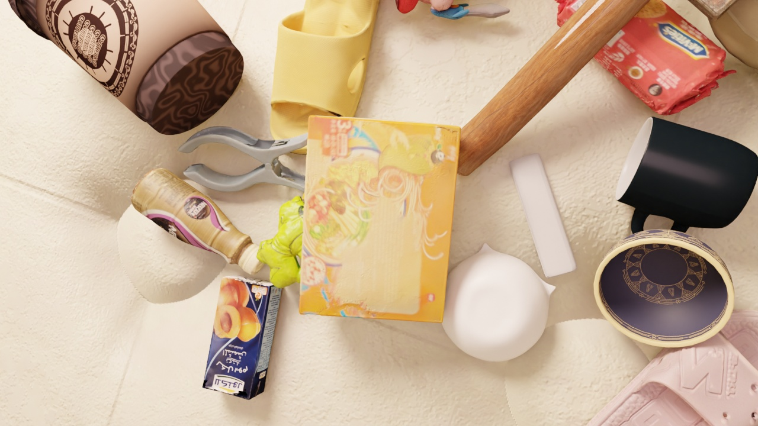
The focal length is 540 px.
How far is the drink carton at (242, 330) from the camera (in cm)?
61.8
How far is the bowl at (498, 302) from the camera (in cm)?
55.5
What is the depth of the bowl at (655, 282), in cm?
51.2
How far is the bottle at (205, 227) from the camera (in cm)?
63.1
